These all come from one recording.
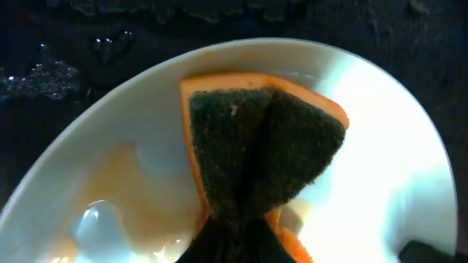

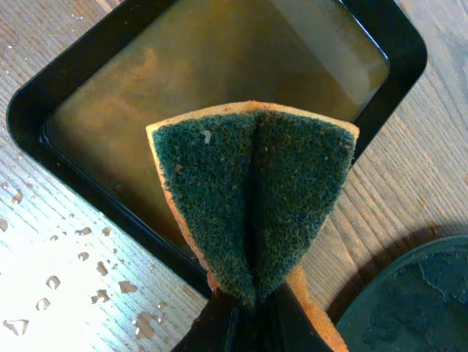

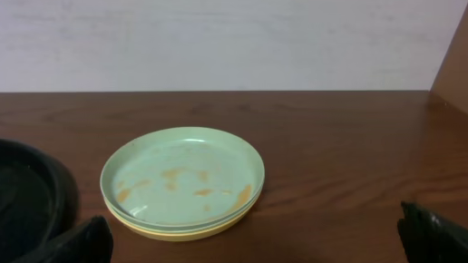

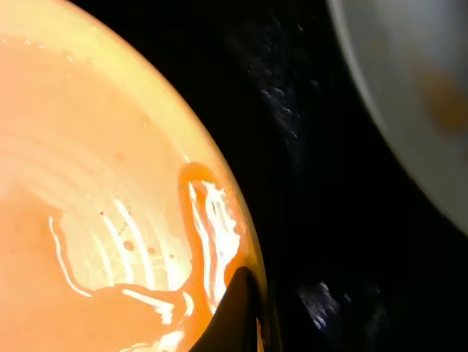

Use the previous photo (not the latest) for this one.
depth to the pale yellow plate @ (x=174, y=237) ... 11.2 inches.
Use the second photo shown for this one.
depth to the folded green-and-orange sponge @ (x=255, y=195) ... 3.2 inches.
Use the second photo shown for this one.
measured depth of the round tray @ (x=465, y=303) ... 12.3 inches.
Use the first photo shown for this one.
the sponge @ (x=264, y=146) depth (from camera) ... 3.1 inches.
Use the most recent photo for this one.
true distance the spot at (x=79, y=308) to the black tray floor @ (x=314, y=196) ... 3.7 inches.
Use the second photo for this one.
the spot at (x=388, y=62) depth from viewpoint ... 11.3 inches.
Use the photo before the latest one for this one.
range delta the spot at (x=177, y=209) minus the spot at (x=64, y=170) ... -2.6 inches.
